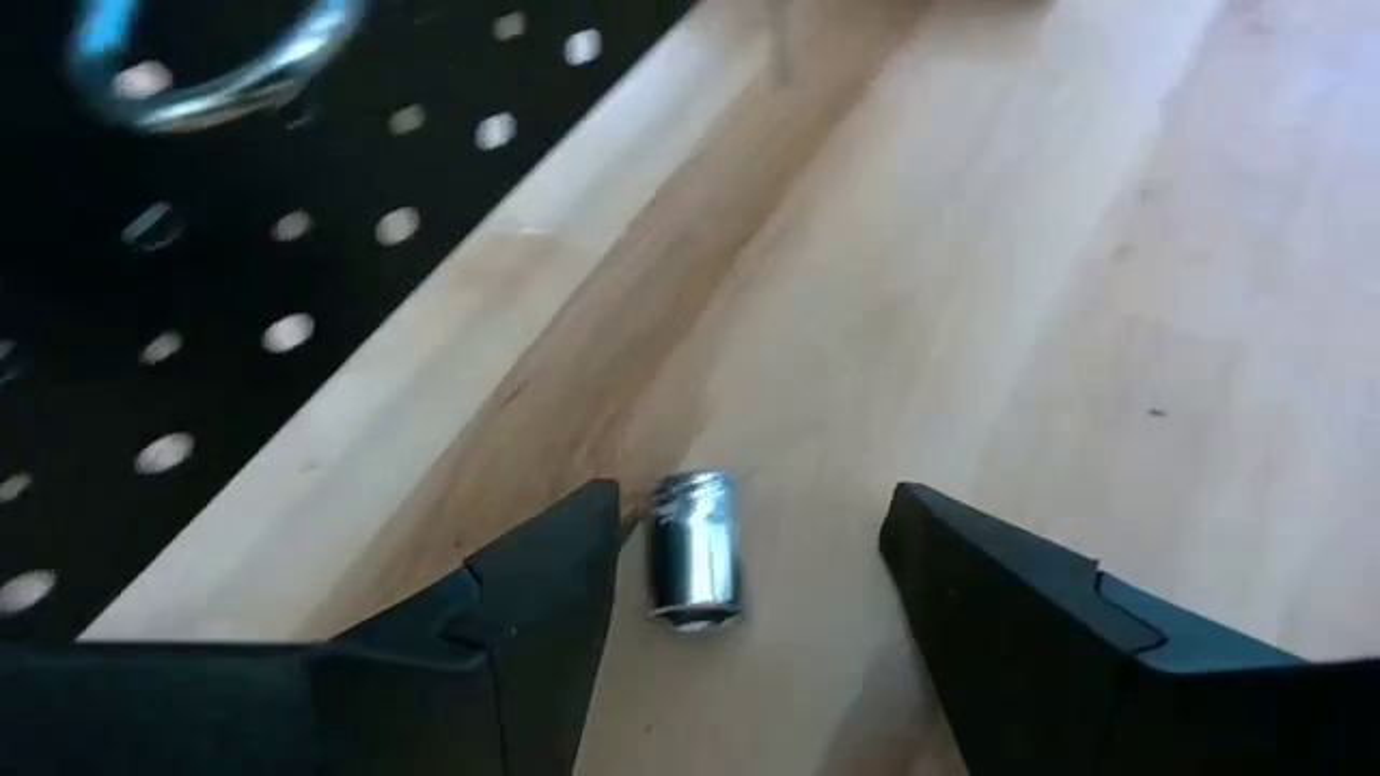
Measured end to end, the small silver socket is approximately 23 millimeters.
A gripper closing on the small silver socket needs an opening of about 13 millimeters.
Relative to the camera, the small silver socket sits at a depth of 103 millimeters.
